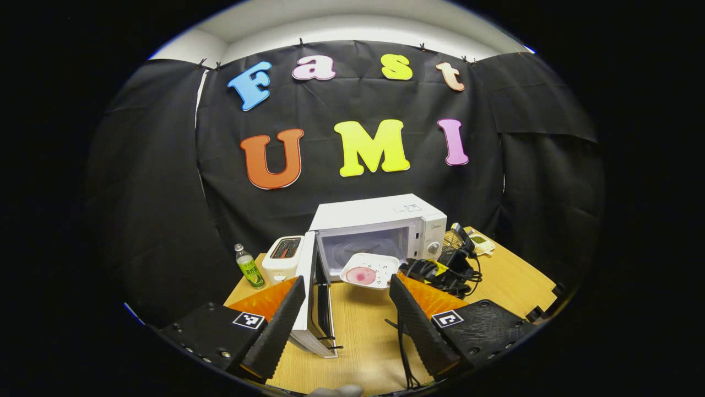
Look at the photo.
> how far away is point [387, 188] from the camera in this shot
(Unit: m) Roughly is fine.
0.81 m
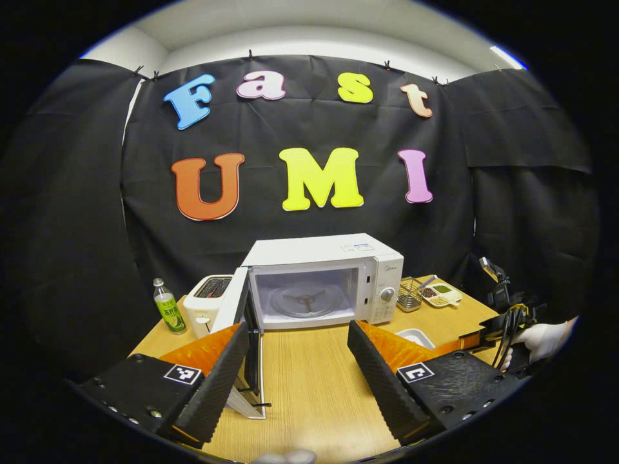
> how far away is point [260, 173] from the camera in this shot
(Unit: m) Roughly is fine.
0.75 m
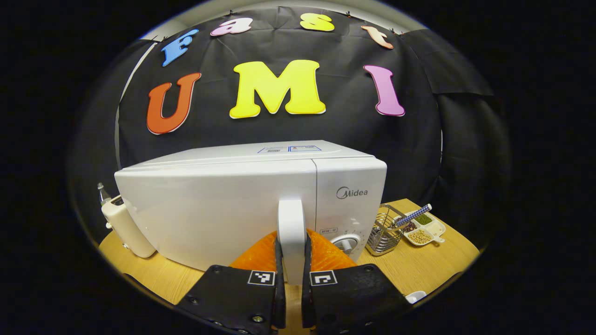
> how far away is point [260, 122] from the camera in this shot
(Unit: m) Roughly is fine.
0.46 m
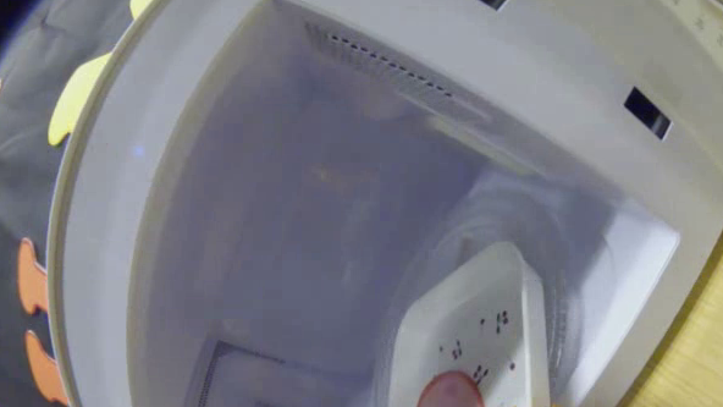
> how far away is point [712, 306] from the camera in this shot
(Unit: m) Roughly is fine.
0.12 m
